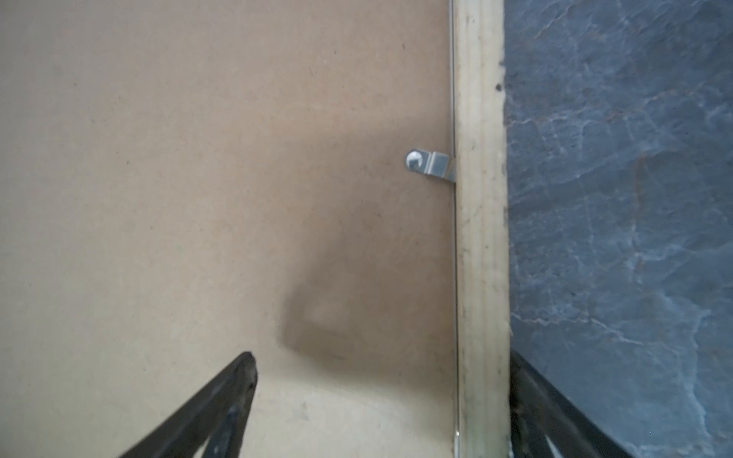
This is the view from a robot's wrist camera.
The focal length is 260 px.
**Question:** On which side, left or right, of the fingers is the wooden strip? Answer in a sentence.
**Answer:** To line up with the wooden strip, the gripper must shift right.

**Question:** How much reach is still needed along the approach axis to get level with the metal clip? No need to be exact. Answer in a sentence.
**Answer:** The fingertips would draw even with the metal clip after a forward move of 4 centimeters.

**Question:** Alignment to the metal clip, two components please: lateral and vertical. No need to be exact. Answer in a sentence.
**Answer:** The sideways and vertical offset from the gripper's axis to the metal clip is 3 centimeters to the right and 6 centimeters up.

